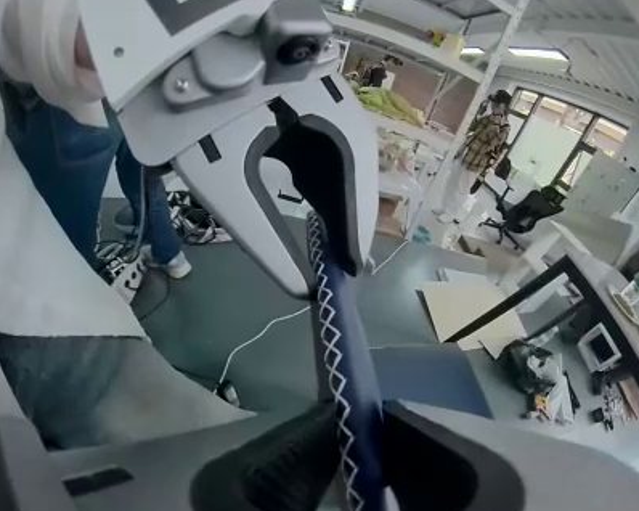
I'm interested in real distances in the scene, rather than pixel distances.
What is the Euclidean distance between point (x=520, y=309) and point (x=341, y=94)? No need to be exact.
Around 2.0 metres.

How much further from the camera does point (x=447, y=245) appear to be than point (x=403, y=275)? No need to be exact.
Approximately 1.0 metres.

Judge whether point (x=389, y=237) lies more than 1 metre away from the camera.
yes

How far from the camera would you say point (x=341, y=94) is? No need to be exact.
About 0.1 metres from the camera.

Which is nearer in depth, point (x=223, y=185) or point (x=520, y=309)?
It looks like point (x=223, y=185) is nearer.

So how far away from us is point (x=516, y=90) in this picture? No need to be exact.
Somewhere near 4.3 metres.

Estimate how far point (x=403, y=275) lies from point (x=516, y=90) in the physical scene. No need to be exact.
About 6.6 metres apart.

